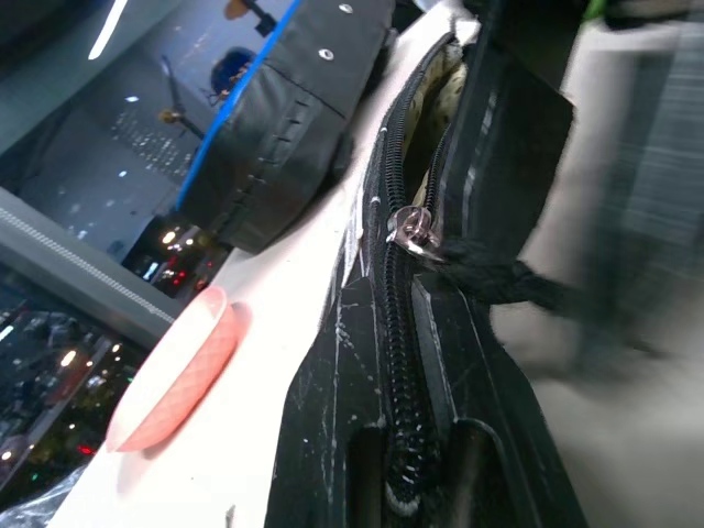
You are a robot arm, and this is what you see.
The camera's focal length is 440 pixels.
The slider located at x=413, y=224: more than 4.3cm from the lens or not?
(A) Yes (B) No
A
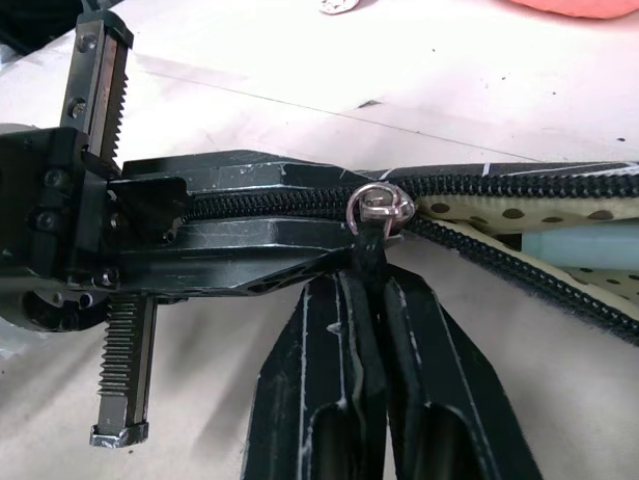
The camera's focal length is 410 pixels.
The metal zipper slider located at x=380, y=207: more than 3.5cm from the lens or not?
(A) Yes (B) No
A
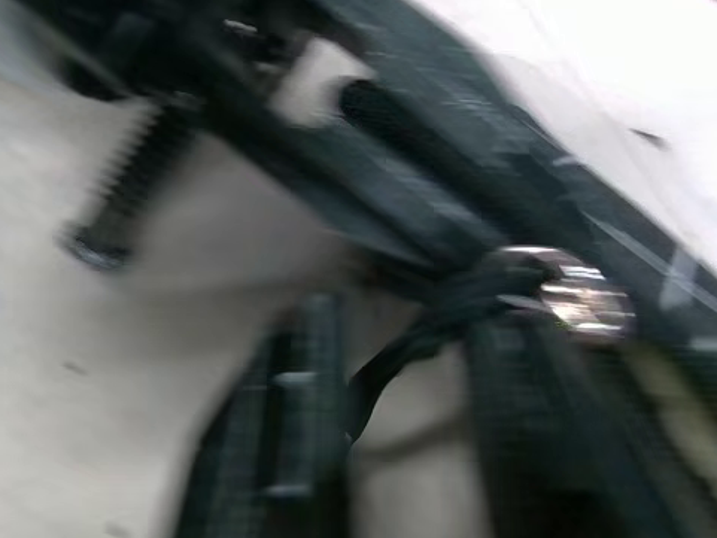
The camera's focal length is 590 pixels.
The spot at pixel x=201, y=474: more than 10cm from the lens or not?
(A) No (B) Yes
A
